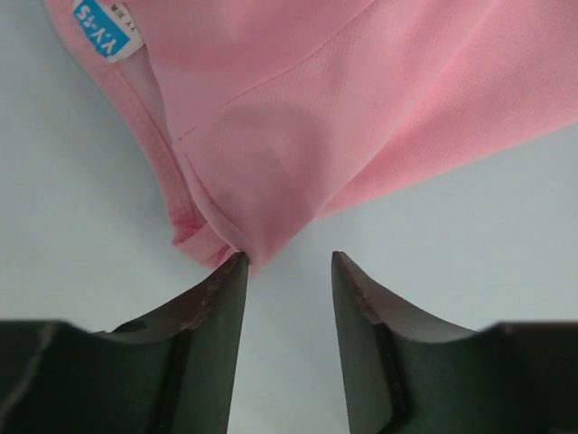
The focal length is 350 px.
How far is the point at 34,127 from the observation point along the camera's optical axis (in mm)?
160

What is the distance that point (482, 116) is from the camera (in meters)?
0.14

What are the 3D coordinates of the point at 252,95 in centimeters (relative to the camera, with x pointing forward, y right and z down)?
(13.6, -1.5, -4.8)

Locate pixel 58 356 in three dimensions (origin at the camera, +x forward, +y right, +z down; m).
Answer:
(0.034, -0.023, 0.013)

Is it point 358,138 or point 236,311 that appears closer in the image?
point 236,311

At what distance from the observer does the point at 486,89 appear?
0.452 ft

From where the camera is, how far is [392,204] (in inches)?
6.53

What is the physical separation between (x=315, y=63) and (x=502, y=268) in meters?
0.14

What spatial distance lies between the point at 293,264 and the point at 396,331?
0.12m

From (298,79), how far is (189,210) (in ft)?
0.27

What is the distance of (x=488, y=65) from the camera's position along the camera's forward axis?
13.4 cm

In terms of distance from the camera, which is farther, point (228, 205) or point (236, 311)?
point (228, 205)

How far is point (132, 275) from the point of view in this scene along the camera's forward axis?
8.04 inches

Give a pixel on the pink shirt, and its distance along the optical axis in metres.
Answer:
(297,117), 0.138 metres

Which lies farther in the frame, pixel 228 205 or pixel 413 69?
pixel 228 205

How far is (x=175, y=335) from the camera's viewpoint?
0.213 feet

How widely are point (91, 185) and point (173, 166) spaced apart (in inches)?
1.88

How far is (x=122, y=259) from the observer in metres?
0.20
